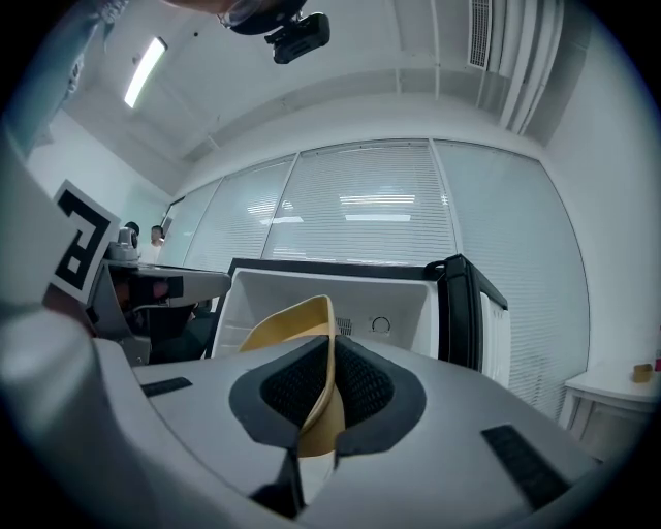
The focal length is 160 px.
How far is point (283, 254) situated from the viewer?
3.037 ft

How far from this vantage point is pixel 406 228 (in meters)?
0.756

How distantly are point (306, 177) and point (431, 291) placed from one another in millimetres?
1202

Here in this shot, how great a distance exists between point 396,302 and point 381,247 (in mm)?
527

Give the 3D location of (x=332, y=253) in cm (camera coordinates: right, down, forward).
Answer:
(0.6, -4.6, 83.5)

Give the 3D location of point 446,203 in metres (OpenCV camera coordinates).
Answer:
(0.652, -0.334, 0.730)

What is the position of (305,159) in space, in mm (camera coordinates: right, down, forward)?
(-224, -896, 1210)

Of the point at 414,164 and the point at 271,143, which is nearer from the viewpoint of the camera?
the point at 414,164

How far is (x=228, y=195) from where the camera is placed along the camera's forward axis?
54.88 inches

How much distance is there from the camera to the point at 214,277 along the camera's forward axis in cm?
16.3

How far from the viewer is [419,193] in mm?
797

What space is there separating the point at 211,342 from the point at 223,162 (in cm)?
262.2

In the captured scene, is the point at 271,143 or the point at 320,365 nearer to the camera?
the point at 320,365

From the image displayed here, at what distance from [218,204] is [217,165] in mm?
1099

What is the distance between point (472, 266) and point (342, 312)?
1.064 ft

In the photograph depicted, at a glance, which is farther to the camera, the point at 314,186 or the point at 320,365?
the point at 314,186

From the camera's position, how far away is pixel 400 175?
0.877 metres

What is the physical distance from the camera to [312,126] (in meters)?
1.379

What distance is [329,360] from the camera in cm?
10.1

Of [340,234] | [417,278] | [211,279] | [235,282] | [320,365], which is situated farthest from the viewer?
[340,234]

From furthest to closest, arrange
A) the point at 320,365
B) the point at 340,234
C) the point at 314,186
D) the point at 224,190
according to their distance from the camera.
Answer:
the point at 224,190, the point at 314,186, the point at 340,234, the point at 320,365

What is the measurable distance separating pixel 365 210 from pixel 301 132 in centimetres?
133.1

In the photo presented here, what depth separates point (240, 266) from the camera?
30.8cm
